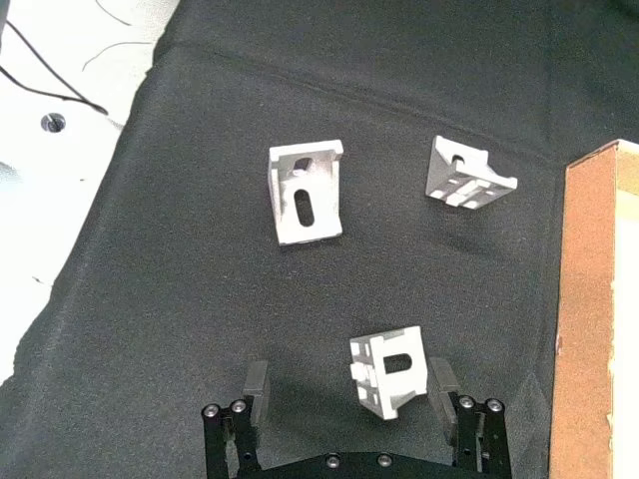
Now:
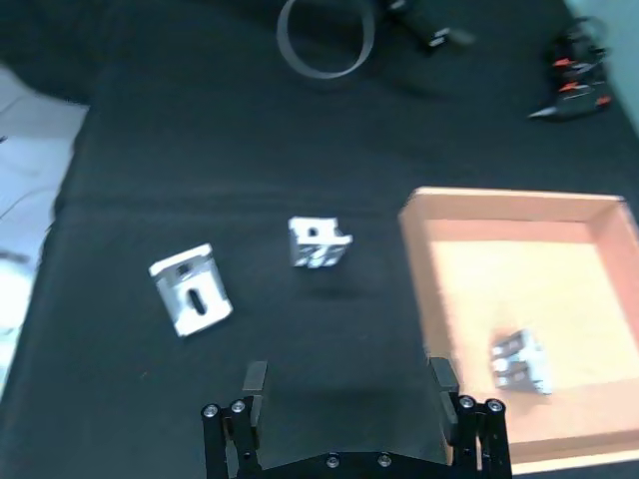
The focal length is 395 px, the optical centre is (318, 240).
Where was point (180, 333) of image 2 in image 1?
[279, 240]
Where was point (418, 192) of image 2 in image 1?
[619, 145]
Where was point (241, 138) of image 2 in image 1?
[395, 16]
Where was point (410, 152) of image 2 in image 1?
[601, 91]
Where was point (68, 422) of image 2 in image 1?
[135, 305]
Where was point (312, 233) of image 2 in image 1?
[457, 162]
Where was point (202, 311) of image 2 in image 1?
[305, 222]
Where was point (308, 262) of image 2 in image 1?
[447, 196]
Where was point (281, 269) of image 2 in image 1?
[410, 197]
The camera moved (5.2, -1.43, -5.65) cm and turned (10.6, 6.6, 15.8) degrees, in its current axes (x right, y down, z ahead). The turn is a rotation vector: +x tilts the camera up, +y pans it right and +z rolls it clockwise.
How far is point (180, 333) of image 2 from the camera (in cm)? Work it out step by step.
In image 1: (279, 240)
Lens distortion: small
Without the rotation = (279, 240) rotated by (-10.6, -6.6, -15.8) degrees = (243, 331)
Disparity in x = 243 - 180 = 63 px
Pixels from centre = 243 - 318 = -75 px
Depth = (focal length × move right - pixels from centre × move ahead) / disparity = (395 × 5.2 - (-75) × (-5.65)) / 63 = (2054 - 423.75) / 63 = 1630.25 / 63 = 25.9 cm
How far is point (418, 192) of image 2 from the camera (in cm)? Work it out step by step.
In image 1: (619, 145)
Lens distortion: small
Without the rotation = (619, 145) rotated by (-10.6, -6.6, -15.8) degrees = (520, 160)
Disparity in x = 520 - 418 = 102 px
Pixels from centre = 520 - 318 = 202 px
Depth = (focal length × move right - pixels from centre × move ahead) / disparity = (395 × 5.2 - 202 × (-5.65)) / 102 = (2054 - (-1141.3)) / 102 = 3195.3 / 102 = 31.3 cm
